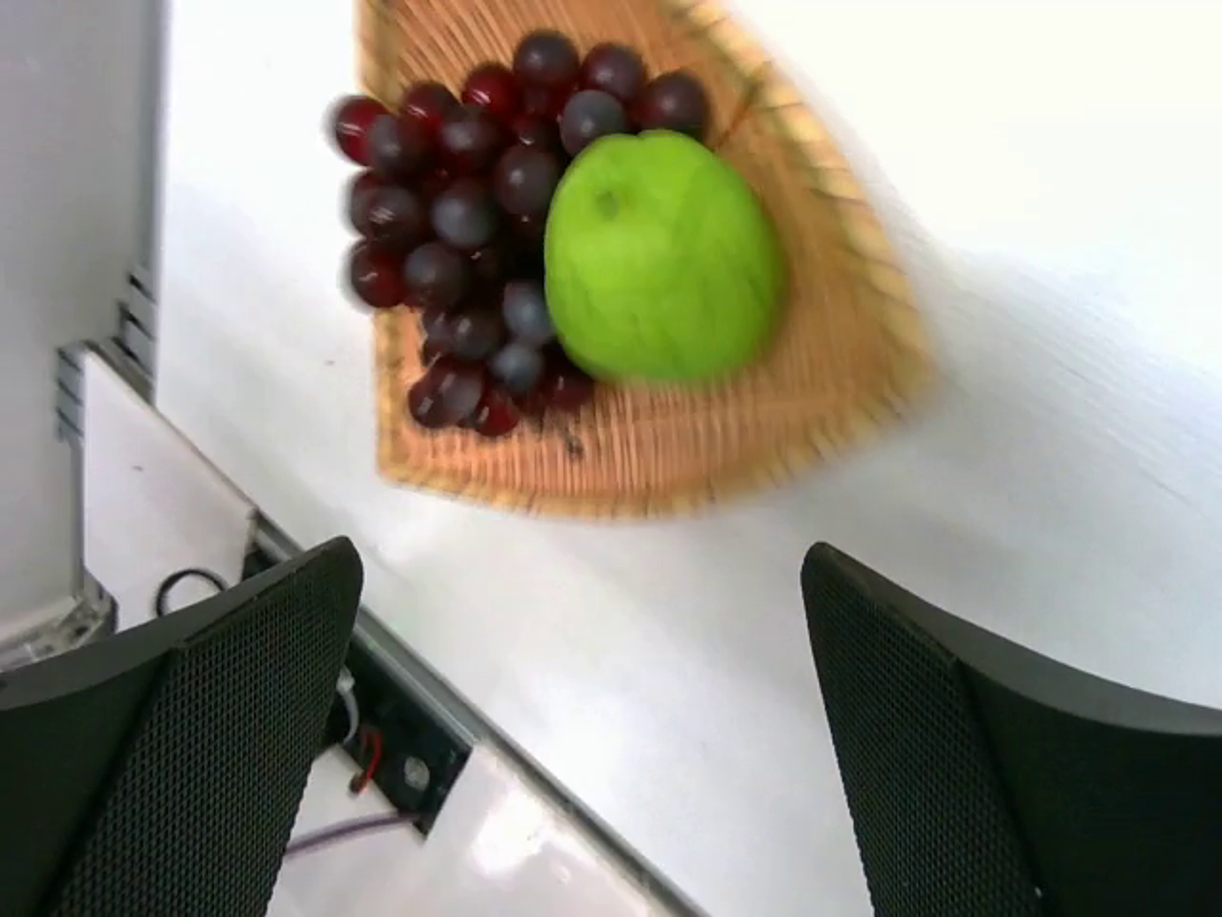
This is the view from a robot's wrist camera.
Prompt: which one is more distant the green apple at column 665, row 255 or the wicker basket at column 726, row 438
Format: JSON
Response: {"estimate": "wicker basket"}

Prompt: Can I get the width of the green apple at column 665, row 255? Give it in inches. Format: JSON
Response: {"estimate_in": 2.7}

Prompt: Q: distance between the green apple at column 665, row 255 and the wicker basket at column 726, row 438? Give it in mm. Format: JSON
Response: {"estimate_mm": 90}

